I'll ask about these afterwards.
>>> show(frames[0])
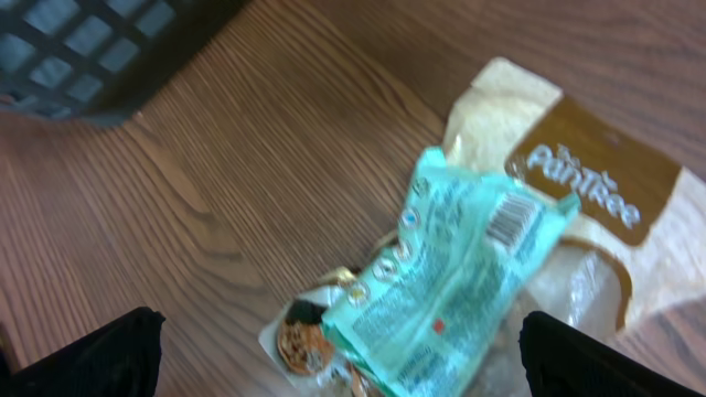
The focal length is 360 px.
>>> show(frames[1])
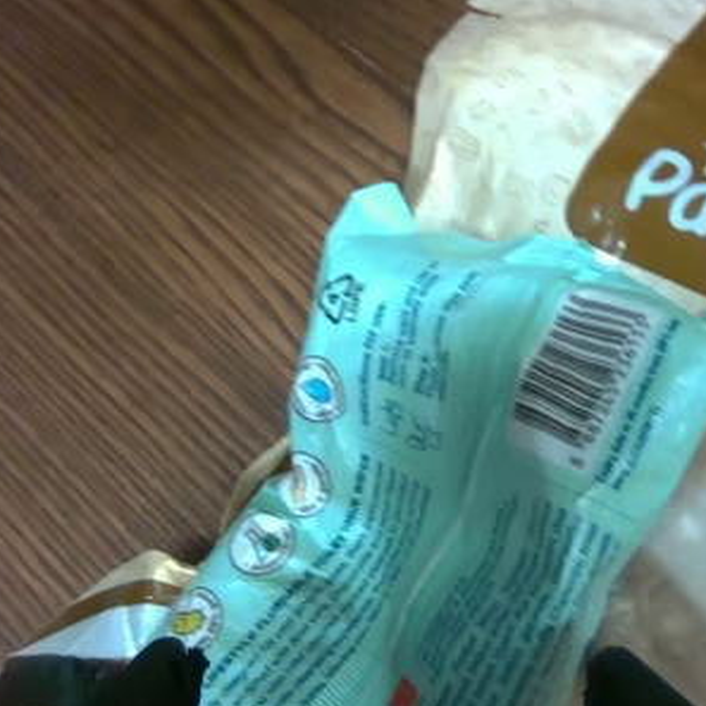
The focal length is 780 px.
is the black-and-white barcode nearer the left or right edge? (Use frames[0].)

Right.

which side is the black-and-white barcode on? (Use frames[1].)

Right.

